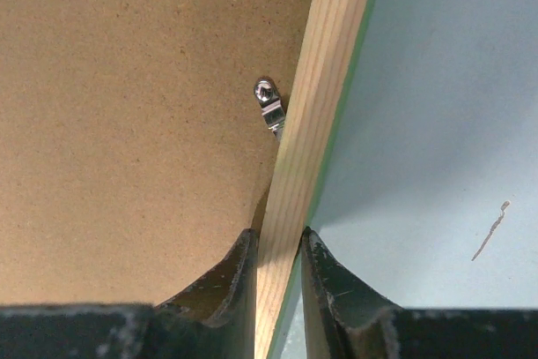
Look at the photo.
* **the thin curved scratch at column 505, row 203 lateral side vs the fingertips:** right
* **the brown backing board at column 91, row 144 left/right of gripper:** left
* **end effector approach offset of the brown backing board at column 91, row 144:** 36 mm
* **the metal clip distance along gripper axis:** 28 mm
